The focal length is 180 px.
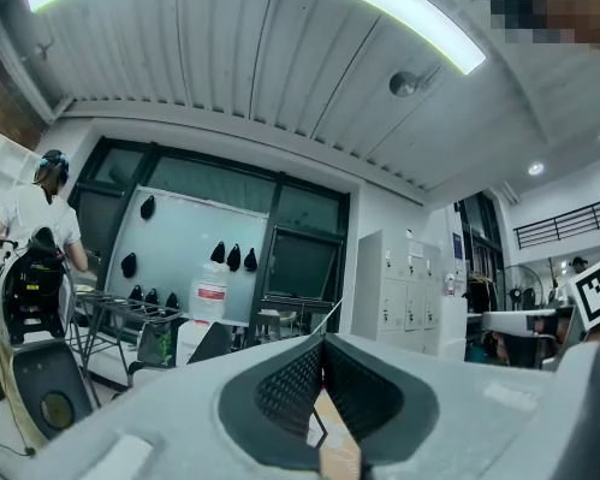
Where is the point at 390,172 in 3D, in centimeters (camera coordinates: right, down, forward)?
(128.9, -100.0, 235.7)

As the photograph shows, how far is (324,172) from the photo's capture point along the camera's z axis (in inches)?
85.49

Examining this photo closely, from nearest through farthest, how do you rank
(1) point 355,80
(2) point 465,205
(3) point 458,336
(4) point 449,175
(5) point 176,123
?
(1) point 355,80, (3) point 458,336, (5) point 176,123, (4) point 449,175, (2) point 465,205

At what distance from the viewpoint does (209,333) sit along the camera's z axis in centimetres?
94.6

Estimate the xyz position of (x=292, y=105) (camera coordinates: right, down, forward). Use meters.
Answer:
(-0.109, -1.402, 1.664)

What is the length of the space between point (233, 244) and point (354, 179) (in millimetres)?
1679

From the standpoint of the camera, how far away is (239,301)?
6.084ft

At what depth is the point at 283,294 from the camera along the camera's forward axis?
2.099 metres

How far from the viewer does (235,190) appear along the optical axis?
2.204 m

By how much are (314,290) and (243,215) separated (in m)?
1.242

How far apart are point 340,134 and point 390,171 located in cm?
95.0

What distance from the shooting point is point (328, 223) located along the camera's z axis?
2.483 metres

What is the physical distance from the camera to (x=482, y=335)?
6.429 ft

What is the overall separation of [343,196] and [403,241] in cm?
121.4

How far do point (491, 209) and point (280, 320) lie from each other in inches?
301.45

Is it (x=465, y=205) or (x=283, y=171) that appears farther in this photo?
(x=465, y=205)

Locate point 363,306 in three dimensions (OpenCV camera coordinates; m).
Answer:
(0.596, 0.634, 1.589)

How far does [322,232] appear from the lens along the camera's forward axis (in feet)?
7.336

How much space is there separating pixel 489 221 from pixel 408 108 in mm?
5846

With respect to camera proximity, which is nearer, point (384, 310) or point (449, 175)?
point (384, 310)

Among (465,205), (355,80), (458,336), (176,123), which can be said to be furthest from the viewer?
(465,205)

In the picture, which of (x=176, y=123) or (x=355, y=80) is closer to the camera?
(x=355, y=80)

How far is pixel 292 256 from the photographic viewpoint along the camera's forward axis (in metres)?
2.200
